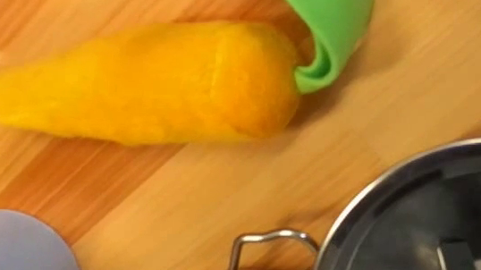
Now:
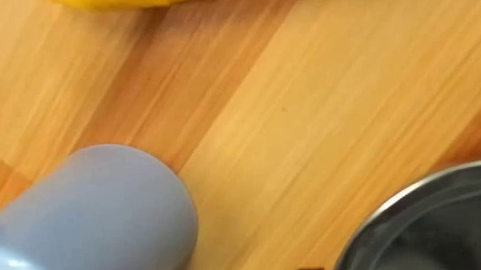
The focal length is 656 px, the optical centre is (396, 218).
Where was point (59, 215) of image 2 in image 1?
out of view
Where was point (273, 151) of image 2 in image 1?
[151, 247]
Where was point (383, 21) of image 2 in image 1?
[254, 174]
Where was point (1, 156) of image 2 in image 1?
out of view
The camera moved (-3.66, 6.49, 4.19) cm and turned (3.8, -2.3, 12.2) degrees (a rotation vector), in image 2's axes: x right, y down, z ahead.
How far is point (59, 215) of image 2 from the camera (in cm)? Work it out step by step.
Same point in image 1: out of view, so can't triangulate
Depth by eye ≈ 16.4 cm
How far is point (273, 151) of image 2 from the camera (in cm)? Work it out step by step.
Same point in image 1: (151, 247)
Lens distortion: small
Without the rotation = (151, 247) rotated by (-3.8, 2.3, -12.2) degrees = (195, 338)
Disparity in y = 338 − 151 = 187 px
Pixels from centre = 338 − 218 = 120 px
Depth = (focal length × move down − pixels from centre × move ahead) ÷ disparity = (656 × 6.49 − 120 × 4.19) ÷ 187 = (4257.44 − 502.8) ÷ 187 = 3754.64 ÷ 187 = 20.1 cm
